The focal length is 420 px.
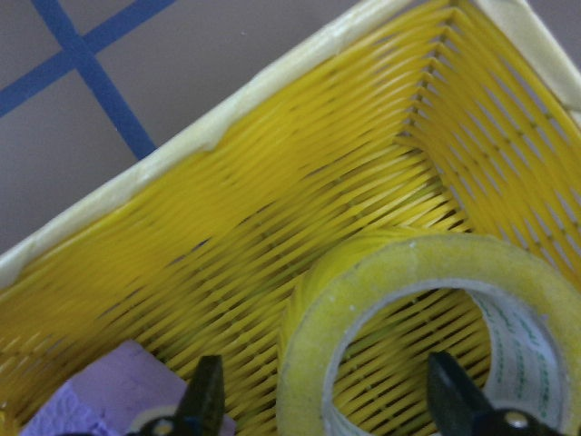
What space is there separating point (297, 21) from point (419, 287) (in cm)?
12.8

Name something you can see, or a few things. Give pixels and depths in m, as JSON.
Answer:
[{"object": "yellow tray", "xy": [271, 118], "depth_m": 0.133}, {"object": "tape", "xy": [363, 281], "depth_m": 0.131}, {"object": "purple block", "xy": [100, 394], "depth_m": 0.127}]

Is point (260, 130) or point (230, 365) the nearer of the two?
point (260, 130)

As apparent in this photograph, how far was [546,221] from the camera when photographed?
0.150 meters

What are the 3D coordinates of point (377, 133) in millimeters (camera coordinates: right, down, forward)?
(34, -34, 176)

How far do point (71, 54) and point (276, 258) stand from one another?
12.9cm

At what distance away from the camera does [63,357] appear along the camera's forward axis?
0.176 metres

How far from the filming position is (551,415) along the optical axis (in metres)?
0.145

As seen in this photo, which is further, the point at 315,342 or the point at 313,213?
the point at 313,213

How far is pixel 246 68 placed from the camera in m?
0.187

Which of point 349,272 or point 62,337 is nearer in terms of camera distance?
point 349,272

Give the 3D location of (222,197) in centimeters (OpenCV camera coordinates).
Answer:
(-2.7, -0.7, 15.6)

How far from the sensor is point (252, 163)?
0.148 m

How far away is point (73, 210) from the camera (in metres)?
0.125

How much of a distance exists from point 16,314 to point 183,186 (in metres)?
0.073

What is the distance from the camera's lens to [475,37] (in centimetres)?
13.1

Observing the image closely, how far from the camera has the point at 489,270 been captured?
13.3cm

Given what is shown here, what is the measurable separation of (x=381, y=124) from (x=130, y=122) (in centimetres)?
11.0
